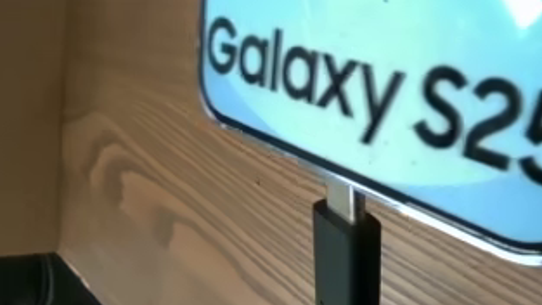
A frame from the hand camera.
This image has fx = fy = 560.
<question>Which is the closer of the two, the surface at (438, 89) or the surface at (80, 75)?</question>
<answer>surface at (438, 89)</answer>
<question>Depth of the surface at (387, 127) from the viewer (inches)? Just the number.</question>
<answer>2.6</answer>
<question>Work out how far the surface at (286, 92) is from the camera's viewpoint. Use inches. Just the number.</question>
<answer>3.1</answer>
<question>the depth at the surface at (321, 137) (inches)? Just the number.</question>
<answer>2.9</answer>
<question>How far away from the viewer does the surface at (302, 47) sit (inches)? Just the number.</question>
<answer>3.0</answer>
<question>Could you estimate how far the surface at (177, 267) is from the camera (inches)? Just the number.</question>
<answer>22.9</answer>
